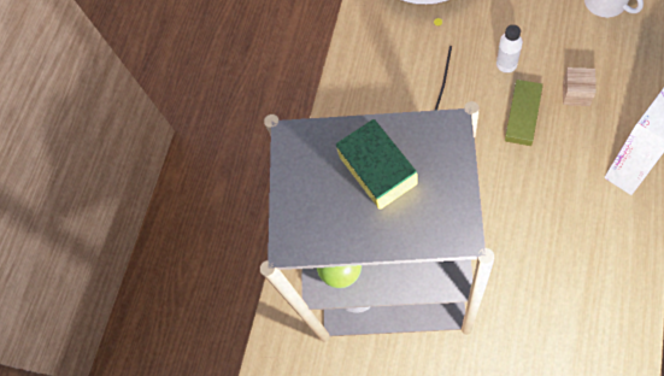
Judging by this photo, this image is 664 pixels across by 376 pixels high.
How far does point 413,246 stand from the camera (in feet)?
2.636

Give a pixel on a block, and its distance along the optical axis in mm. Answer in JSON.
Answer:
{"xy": [579, 87], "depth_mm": 1308}

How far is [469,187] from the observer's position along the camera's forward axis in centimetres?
82.2

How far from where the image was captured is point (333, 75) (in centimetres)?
145.4

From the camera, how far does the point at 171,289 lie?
2.279m

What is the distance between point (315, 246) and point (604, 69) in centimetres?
86.2

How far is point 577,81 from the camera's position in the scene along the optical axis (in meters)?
1.313

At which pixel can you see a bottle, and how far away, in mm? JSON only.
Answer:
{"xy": [509, 48], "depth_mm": 1327}

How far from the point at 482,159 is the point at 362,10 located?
17.30 inches

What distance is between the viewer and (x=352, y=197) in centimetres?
83.7

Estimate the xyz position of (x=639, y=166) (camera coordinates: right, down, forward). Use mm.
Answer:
(542, -37, 1174)

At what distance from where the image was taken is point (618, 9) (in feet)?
4.585

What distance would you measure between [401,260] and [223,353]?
1504 mm

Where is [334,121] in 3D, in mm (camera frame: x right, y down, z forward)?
(4, -85, 880)

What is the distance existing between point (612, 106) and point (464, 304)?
0.508m

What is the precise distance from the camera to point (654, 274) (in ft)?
3.961

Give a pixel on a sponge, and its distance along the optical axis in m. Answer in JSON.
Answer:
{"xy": [376, 163], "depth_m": 0.809}
